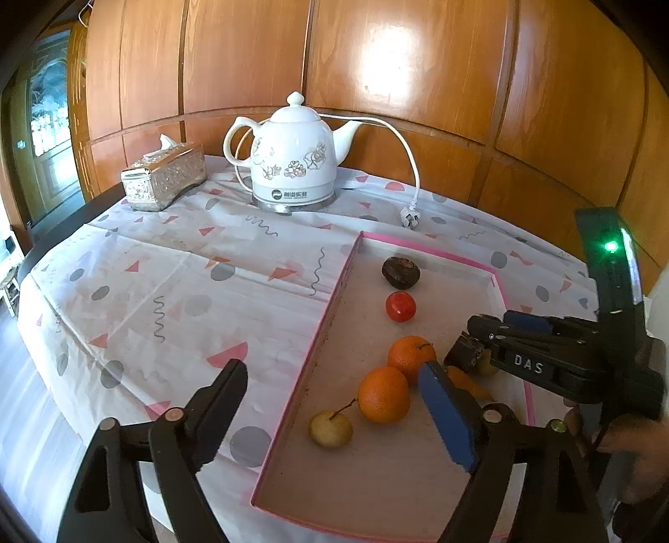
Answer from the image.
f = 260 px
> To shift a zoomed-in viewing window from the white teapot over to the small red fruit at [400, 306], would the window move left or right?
right
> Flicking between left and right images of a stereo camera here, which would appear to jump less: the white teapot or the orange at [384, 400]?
the white teapot
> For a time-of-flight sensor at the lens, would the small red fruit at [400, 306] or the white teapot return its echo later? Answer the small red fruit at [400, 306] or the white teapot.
the white teapot
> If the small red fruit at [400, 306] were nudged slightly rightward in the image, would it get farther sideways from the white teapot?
yes
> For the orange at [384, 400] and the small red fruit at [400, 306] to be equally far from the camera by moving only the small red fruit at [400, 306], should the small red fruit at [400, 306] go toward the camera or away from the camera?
toward the camera
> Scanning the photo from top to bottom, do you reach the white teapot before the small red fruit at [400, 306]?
yes
